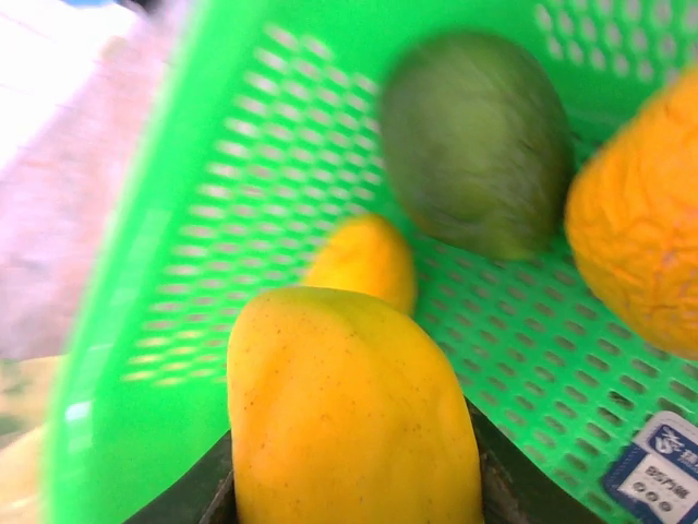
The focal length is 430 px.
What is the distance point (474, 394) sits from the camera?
0.543 ft

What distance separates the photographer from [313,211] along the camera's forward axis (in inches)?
6.40

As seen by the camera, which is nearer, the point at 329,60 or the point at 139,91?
the point at 329,60

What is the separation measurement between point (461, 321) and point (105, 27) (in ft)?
1.22

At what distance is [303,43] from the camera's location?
13.0cm

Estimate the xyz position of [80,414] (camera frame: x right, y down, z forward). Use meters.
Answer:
(-0.094, 0.052, 0.145)

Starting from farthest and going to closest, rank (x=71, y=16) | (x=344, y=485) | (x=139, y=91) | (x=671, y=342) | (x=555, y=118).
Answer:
(x=71, y=16), (x=139, y=91), (x=555, y=118), (x=671, y=342), (x=344, y=485)

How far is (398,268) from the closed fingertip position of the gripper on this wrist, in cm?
6.7

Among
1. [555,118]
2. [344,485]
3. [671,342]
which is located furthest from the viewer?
[555,118]

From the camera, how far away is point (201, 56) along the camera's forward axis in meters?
0.12

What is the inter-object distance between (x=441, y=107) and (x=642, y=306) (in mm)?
72

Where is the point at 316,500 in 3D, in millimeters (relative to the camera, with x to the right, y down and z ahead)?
(-5, 34, 60)

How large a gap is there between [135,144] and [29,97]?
182 millimetres

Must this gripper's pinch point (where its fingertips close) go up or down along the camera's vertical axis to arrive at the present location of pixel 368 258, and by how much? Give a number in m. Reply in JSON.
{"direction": "up", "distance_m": 0.036}

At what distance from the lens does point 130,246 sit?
0.13 meters

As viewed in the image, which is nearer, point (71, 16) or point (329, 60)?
point (329, 60)

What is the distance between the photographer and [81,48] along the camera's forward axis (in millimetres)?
359

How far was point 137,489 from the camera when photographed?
5.98 inches

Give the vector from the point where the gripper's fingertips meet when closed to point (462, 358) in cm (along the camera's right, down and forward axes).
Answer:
(4.2, 0.3, 7.4)

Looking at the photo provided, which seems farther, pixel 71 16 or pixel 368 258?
pixel 71 16

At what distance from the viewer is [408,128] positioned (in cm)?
12.6

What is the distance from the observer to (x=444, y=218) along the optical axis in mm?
127

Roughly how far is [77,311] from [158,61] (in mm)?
196

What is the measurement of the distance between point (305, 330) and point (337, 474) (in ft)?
0.08

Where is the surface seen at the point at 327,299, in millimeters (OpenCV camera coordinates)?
(-5, 7, 85)

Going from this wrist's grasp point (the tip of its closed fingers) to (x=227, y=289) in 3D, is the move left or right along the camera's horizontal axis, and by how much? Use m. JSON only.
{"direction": "left", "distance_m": 0.049}

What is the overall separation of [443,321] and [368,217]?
0.06 meters
